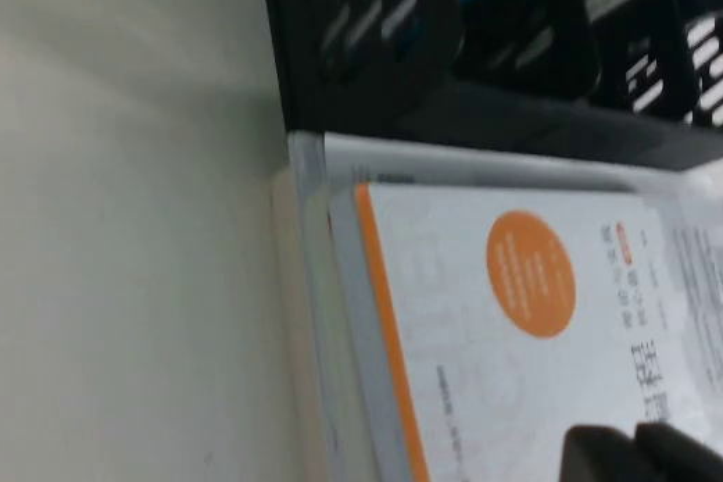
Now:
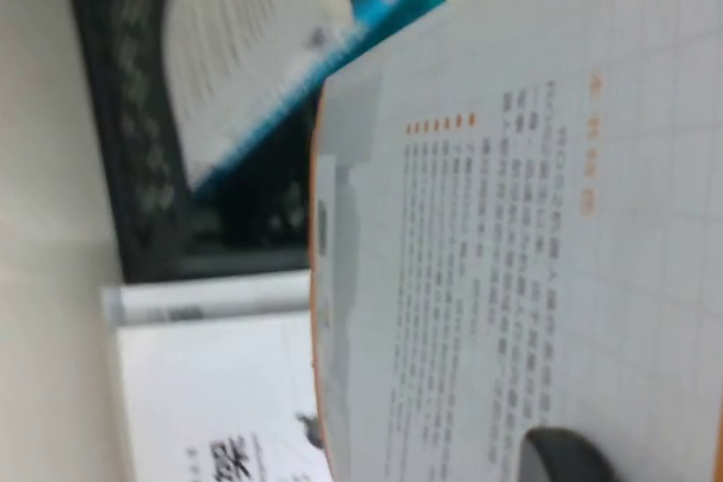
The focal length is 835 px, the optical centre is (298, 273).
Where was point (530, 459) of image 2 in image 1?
on the gripper
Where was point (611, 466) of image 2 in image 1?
on the gripper
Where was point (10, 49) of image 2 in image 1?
out of view
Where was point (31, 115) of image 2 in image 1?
out of view
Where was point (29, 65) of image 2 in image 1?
out of view
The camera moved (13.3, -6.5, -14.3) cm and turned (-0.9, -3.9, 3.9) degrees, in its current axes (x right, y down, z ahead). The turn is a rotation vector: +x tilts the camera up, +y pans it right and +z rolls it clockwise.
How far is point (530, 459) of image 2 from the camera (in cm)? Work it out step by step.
Match in image 1: it moves with the camera, so can't triangulate
Depth ≈ 10.6 cm
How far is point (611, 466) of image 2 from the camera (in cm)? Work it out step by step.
Match in image 1: it moves with the camera, so can't triangulate
Depth ≈ 9.7 cm
